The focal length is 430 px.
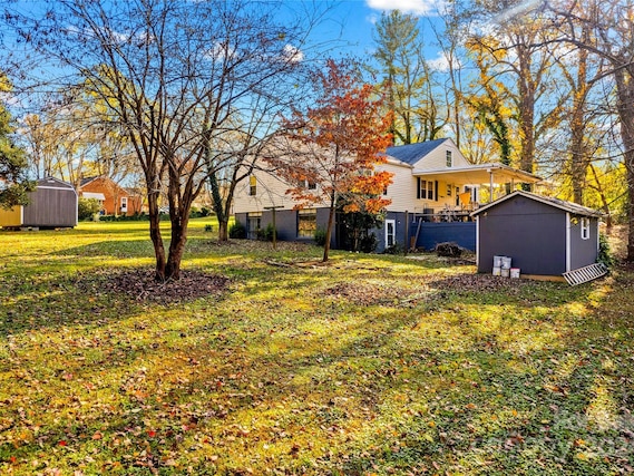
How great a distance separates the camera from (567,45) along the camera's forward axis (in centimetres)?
924

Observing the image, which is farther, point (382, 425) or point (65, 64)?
point (65, 64)

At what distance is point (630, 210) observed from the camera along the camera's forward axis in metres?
14.5

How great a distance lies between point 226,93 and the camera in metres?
9.64

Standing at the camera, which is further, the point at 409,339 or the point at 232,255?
the point at 232,255

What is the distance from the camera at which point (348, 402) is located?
15.1ft

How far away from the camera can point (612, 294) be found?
10.8m

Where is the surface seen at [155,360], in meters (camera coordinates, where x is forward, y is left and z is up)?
(5.32, 2.03, -1.54)

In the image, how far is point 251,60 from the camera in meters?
8.55

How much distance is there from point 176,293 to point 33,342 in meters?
3.25

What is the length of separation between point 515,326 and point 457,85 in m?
25.9

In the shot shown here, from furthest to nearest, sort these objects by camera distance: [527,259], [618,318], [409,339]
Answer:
1. [527,259]
2. [618,318]
3. [409,339]

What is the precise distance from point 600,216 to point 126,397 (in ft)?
51.2

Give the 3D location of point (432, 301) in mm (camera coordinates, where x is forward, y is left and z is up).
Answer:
(9335, -2530, -1387)

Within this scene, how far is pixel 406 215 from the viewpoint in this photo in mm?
22197

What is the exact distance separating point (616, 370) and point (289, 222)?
1689cm

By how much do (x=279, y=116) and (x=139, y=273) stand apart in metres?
5.17

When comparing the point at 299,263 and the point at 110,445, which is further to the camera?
the point at 299,263

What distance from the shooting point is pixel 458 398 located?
15.8 feet

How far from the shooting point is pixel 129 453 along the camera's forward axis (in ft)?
11.2

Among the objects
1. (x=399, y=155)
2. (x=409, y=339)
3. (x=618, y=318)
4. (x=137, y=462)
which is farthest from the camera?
(x=399, y=155)

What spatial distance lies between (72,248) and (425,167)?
1738 centimetres

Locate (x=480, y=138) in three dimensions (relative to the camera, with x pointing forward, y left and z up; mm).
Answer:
(32305, -12362, 7487)
